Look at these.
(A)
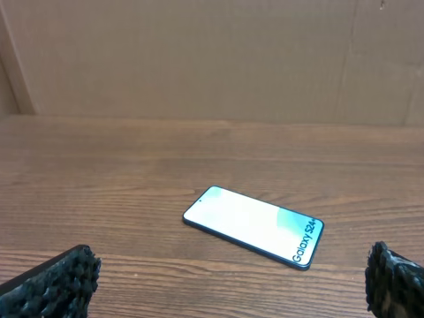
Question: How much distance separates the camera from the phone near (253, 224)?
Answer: about 335 millimeters

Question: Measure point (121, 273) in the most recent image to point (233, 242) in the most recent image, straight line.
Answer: about 121 millimeters

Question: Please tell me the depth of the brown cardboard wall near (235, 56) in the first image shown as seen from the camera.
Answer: about 563 millimeters

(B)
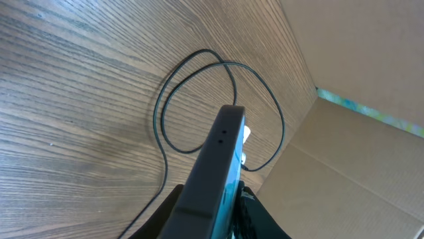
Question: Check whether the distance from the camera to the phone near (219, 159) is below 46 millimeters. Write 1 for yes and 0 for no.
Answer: 0

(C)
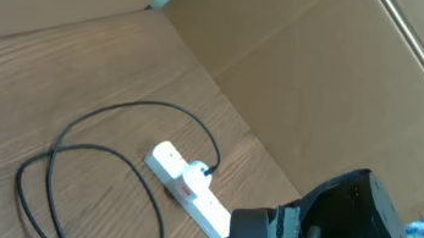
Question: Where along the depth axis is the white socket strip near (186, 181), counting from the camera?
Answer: about 646 millimeters

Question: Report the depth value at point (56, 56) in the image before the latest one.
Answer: about 238 millimeters

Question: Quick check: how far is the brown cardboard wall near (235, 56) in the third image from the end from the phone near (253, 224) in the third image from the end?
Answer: about 359 millimeters

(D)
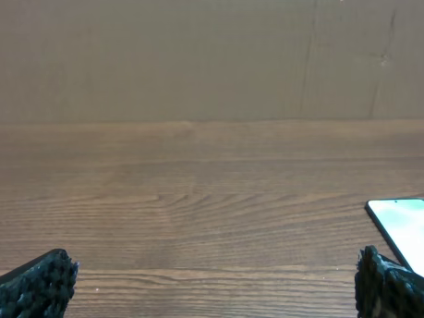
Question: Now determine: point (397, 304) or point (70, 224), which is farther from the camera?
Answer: point (70, 224)

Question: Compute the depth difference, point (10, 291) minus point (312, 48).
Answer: about -484 millimeters

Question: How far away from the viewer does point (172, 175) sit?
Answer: about 450 millimeters

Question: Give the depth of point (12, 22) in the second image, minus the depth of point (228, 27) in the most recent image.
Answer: -336 millimeters

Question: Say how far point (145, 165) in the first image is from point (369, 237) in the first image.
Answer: about 344 millimeters

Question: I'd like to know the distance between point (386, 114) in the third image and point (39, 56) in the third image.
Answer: about 728 millimeters

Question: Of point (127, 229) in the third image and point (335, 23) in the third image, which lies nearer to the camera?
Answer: point (127, 229) in the third image

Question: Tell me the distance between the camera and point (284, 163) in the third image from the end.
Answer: about 831 millimeters

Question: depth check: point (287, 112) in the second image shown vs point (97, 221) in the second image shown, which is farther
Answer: point (287, 112) in the second image shown

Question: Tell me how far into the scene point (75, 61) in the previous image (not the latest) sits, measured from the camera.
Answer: about 679 millimeters

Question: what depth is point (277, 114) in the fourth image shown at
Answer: about 618 millimeters

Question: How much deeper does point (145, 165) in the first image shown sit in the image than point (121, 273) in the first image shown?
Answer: about 182 millimeters

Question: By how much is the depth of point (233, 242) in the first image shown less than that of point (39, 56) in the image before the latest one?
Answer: 303 millimeters

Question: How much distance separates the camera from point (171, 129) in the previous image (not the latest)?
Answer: about 775 millimeters

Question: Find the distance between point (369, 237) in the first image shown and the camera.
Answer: about 317 millimeters

